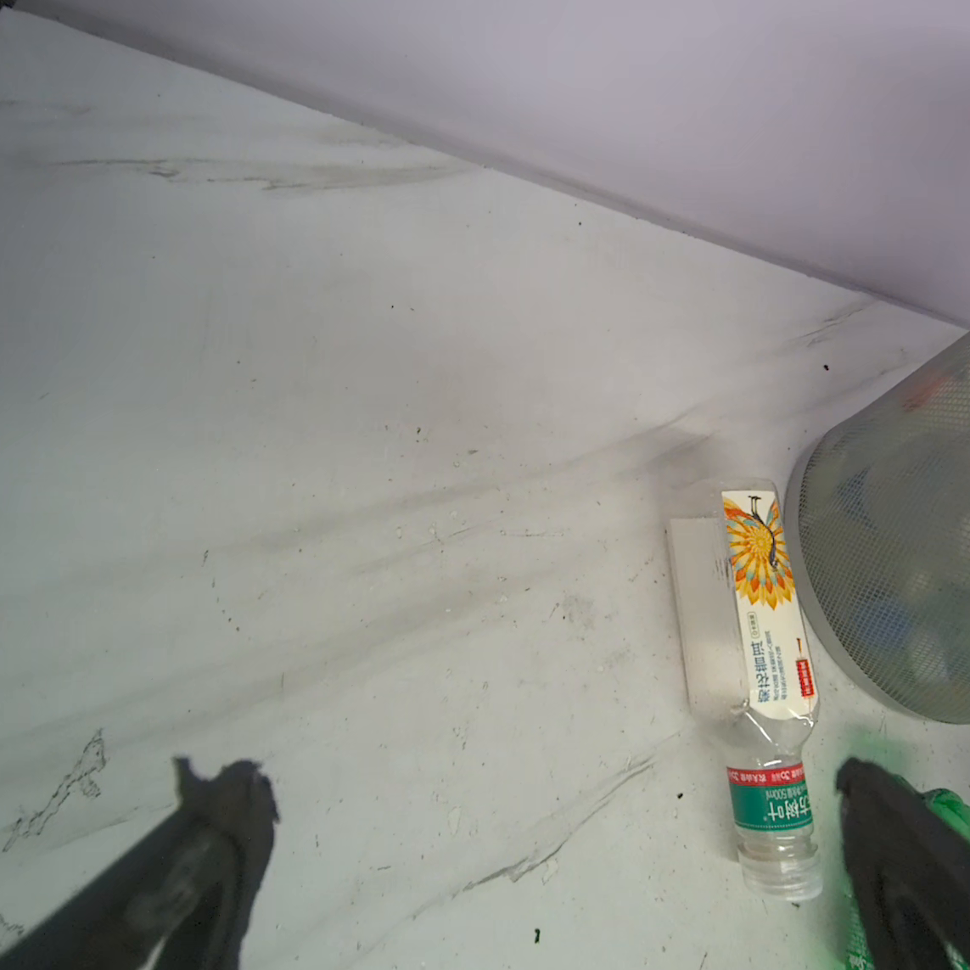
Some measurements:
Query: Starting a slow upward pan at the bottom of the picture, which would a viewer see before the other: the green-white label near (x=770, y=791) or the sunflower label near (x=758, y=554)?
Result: the green-white label
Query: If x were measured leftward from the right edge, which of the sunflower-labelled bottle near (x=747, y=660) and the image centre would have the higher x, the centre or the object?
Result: the centre
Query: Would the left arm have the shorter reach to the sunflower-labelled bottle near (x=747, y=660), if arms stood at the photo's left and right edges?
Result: no
